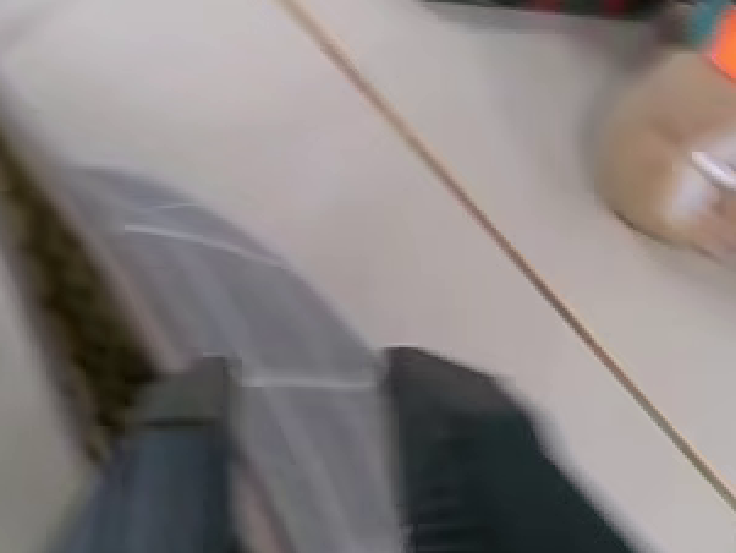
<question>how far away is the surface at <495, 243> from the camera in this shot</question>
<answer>15.4 in</answer>
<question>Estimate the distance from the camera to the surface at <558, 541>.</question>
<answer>2.7 in</answer>
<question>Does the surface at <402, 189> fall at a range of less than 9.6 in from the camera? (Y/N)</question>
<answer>N</answer>
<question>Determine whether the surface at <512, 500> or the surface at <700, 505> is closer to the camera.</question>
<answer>The surface at <512, 500></answer>
